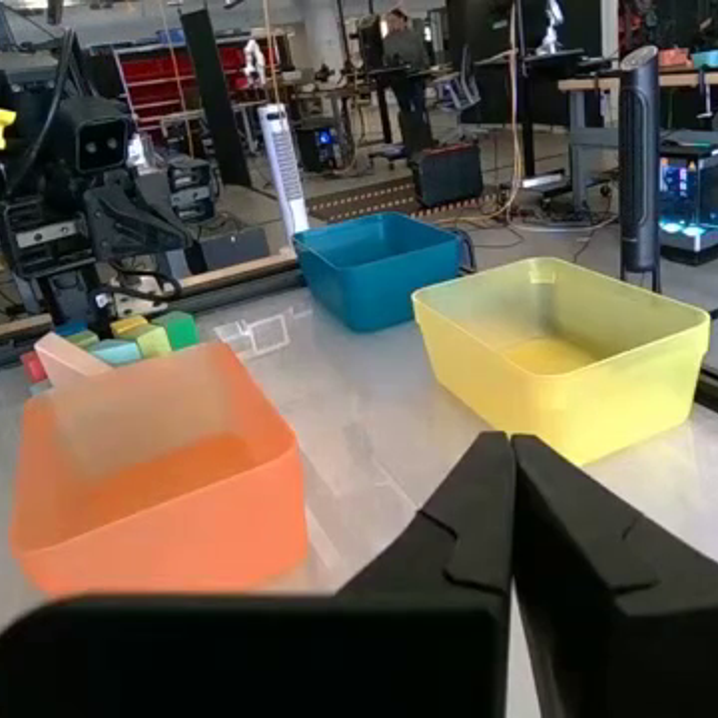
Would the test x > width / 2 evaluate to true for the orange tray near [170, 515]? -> No.
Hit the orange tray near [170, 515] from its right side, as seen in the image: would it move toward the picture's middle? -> No.
